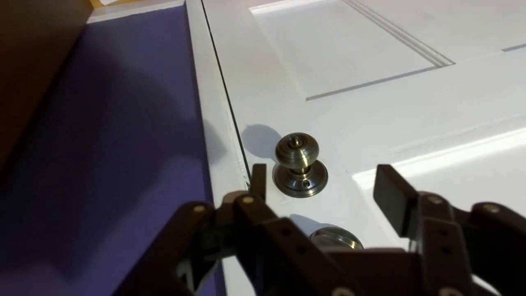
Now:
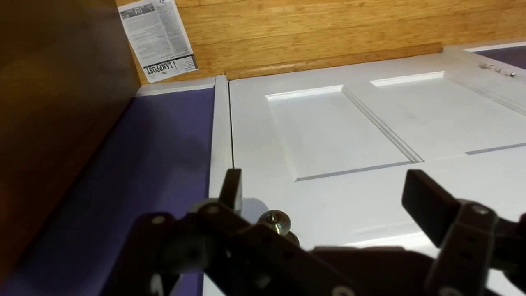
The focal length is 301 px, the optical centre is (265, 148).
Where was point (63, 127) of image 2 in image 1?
out of view
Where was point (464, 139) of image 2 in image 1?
[495, 36]
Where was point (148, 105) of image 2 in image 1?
[106, 32]
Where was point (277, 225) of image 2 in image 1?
[302, 151]
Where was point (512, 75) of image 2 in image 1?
out of view
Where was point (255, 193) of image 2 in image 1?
[261, 120]
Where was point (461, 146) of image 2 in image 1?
[493, 43]
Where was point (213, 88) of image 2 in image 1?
[183, 5]
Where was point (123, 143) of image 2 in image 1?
[85, 78]
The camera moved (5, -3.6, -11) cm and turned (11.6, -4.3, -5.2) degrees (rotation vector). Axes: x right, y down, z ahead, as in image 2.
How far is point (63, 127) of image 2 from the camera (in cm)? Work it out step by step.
Same point in image 1: out of view, so can't triangulate
Depth by eye ~ 66.7 cm
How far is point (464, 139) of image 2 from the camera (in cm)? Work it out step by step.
Same point in image 1: (495, 36)
Lens distortion: small
Without the rotation = (495, 36) rotated by (-11.6, 4.3, 5.2) degrees = (528, 119)
Parallax in x = 528 - 464 = 64 px
Pixels from centre = 528 - 265 = 263 px
Depth = (focal length * move right - pixels from centre * move ahead) / parallax = (301 * 5 - 263 * (-11)) / 64 = (1505 - (-2893)) / 64 = 4398 / 64 = 68.7 cm
